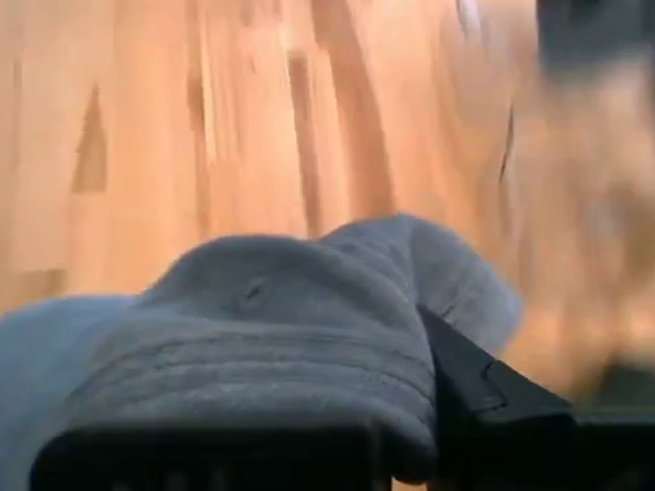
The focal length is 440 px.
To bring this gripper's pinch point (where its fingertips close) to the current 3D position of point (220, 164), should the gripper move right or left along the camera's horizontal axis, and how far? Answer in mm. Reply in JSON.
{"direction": "left", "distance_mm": 122}

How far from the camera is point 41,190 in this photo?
436 mm

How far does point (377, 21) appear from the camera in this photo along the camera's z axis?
0.480 m

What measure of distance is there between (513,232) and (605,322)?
4.63 inches

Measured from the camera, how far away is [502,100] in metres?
0.454

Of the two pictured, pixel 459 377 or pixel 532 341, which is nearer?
pixel 459 377

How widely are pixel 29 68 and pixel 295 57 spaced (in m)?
0.269

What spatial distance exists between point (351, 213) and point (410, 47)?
0.201m

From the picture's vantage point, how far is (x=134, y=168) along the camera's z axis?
1.444 feet

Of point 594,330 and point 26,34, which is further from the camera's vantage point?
point 26,34

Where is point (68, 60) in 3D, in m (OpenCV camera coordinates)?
(-0.263, -0.189, 0.471)

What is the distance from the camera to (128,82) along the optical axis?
46.4 centimetres

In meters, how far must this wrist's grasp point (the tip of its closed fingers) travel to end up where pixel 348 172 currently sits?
0.340

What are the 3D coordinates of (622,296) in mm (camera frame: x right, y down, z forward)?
(280, 49, 396)

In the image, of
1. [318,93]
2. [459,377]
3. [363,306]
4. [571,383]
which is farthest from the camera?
[318,93]

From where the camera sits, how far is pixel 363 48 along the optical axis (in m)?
0.472

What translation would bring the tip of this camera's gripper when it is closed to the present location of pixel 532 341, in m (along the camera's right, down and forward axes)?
(0.168, 0.069, 0.280)

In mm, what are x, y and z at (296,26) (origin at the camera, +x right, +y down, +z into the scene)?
(-32, -236, 479)

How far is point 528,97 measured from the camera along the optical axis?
1.489 feet

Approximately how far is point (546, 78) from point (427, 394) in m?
0.491

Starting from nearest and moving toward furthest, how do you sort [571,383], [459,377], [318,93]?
[459,377] < [571,383] < [318,93]

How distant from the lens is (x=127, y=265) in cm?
41.5

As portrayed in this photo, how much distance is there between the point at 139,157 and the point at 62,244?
0.348ft

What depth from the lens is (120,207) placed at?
0.429 metres

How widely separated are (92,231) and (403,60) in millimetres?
352

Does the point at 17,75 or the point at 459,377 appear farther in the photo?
the point at 17,75

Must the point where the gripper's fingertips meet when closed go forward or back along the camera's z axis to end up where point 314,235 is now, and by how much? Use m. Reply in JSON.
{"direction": "forward", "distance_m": 0.310}
